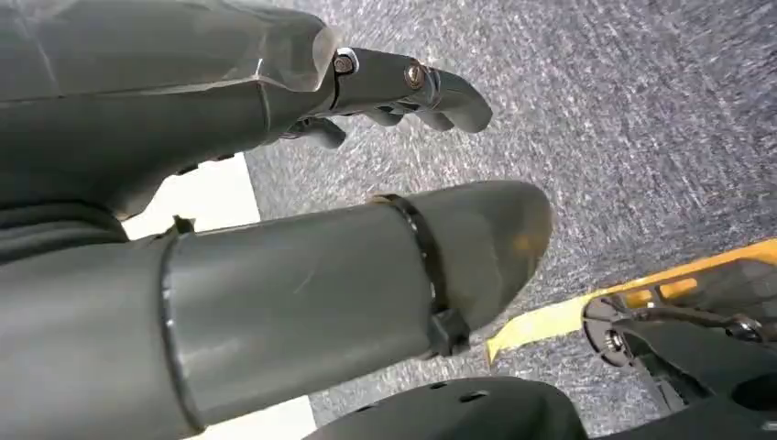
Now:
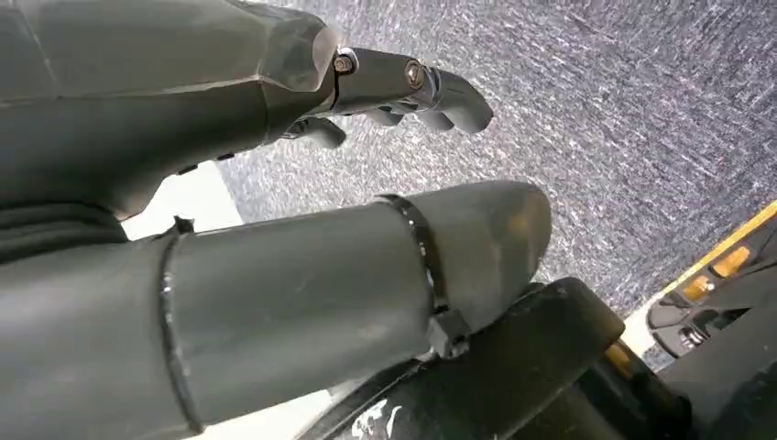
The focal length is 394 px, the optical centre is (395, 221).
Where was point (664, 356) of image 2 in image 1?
[585, 341]
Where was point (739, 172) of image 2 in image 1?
[725, 212]
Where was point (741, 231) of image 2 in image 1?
[699, 264]
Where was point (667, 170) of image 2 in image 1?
[663, 186]
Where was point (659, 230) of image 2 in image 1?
[629, 237]
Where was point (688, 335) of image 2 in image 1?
[612, 337]
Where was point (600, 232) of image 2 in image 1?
[576, 219]
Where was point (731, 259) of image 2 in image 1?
[678, 284]
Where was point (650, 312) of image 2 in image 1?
[589, 303]
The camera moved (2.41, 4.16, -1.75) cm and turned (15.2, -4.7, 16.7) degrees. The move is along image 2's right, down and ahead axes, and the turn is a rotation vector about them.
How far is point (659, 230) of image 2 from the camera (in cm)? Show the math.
Same point in image 1: (629, 237)
Lens distortion: small
Corrected for the turn = (629, 237) rotated by (-15.2, 4.7, -16.7) degrees = (691, 267)
Disparity in y = 267 - 230 = 37 px
Pixels from centre = 267 - 221 = 46 px
Depth = (focal length · move down - pixels from centre · move ahead) / disparity = (394 · 4.16 - 46 · (-1.75)) / 37 = (1639.04 - (-80.5)) / 37 = 1719.54 / 37 = 46.5 cm
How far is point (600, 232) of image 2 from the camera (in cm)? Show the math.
Same point in image 1: (576, 219)
Lens distortion: small
Corrected for the turn = (576, 219) rotated by (-15.2, 4.7, -16.7) degrees = (627, 265)
Disparity in y = 265 - 232 = 33 px
Pixels from centre = 265 - 221 = 44 px
Depth = (focal length · move down - pixels from centre · move ahead) / disparity = (394 · 4.16 - 44 · (-1.75)) / 33 = (1639.04 - (-77)) / 33 = 1716.04 / 33 = 52.0 cm
